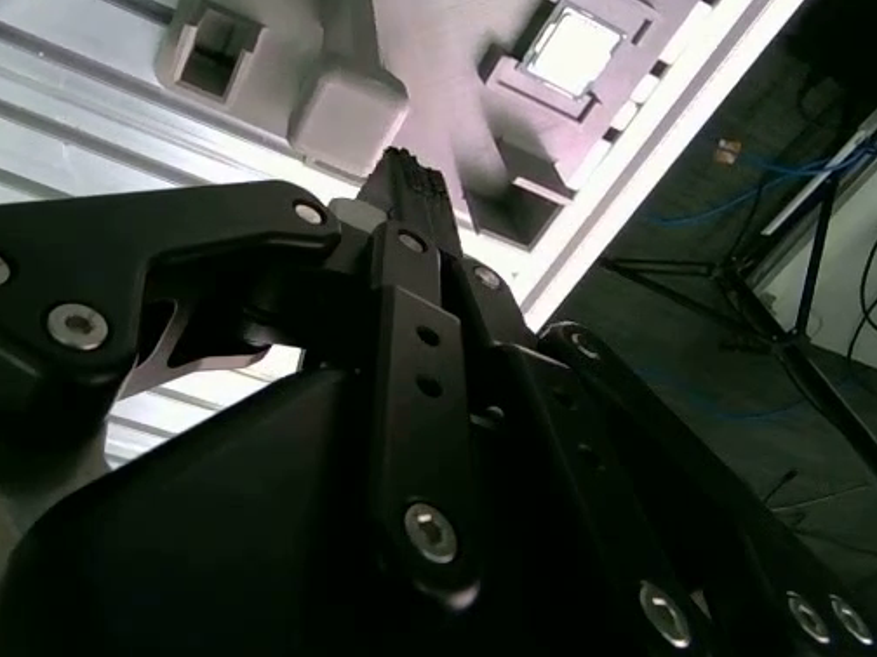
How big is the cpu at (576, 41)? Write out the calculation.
Physical size ~ 3.4 cm
Edges: (550, 85), (591, 18)
Size in pixels = sqrt((591 - 550)**2 + (85 - 18)**2) = 79 px
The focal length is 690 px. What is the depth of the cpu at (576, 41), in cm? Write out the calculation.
Distance from the camera = focal length * physical size / size in pixels = 690 * 3.4 / 79 = 29.7 cm
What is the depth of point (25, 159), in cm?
36.3
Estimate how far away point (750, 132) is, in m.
1.301
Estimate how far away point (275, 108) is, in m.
0.345
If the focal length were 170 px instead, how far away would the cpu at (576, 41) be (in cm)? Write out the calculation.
Distance from the camera = focal length * physical size / size in pixels = 170 * 3.4 / 79 = 7.3 cm
